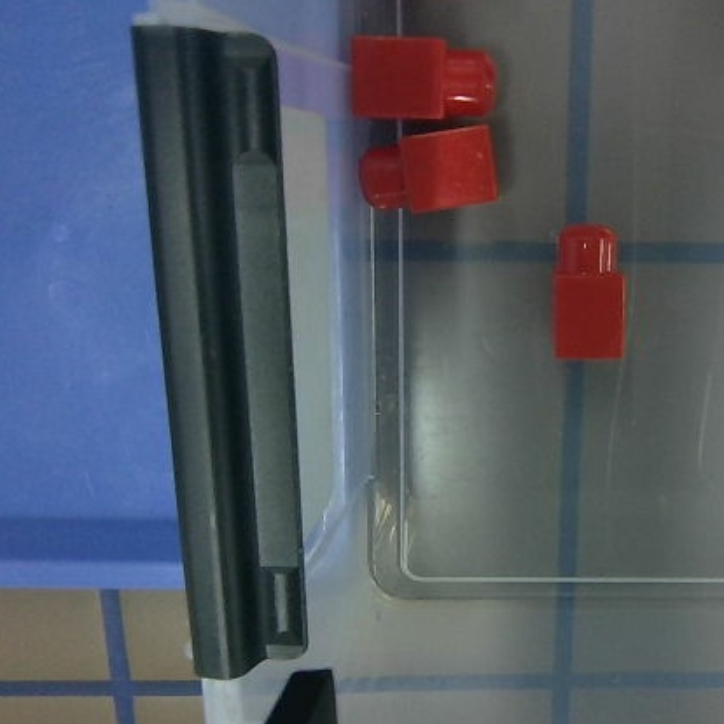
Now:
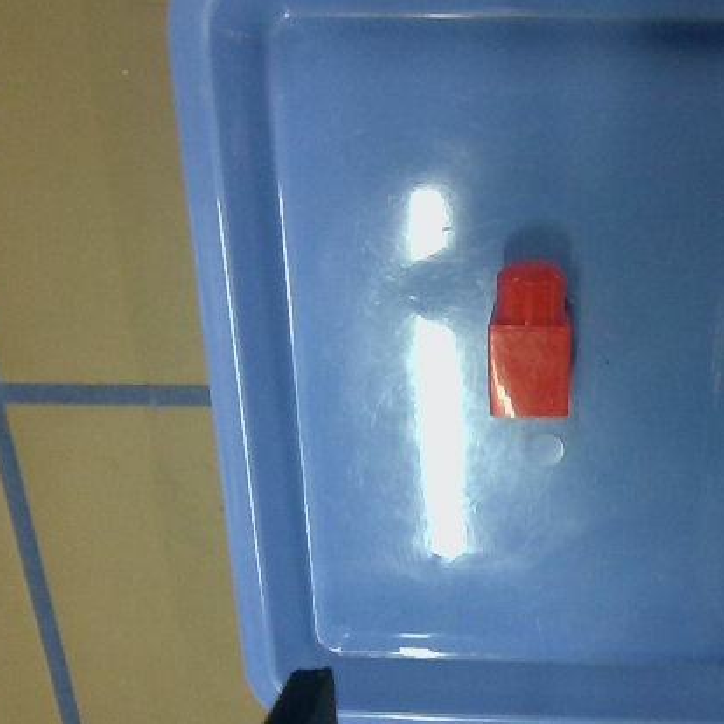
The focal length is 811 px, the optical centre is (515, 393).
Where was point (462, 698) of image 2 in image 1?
[9, 543]
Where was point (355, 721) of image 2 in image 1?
out of view
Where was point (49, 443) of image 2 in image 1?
out of view
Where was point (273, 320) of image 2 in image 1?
out of view
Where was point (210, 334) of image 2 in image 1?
out of view
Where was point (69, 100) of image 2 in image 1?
out of view
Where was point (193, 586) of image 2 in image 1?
out of view
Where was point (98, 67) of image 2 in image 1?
out of view
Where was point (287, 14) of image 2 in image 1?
out of view
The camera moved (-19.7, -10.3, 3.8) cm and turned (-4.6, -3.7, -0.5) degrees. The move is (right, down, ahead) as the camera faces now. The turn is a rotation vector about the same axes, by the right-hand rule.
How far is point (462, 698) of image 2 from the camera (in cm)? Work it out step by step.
Match in image 1: (9, 543)
Lens distortion: small
Corrected for the turn = (9, 543) rotated by (4.6, 3.7, 0.5) degrees = (83, 468)
Disparity in x = 83 − 462 = -379 px
Pixels from centre = 83 − 515 = -432 px
Depth = (focal length × move right − pixels from centre × move ahead) / disparity = (811 × (-19.7) − (-432) × 3.8) / (-379) = (-15976.7 − (-1641.6)) / (-379) = -14335.1 / (-379) = 37.8 cm
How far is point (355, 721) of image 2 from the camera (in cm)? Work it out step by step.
Match in image 1: out of view, so can't triangulate
Estimated depth ≈ 37.2 cm
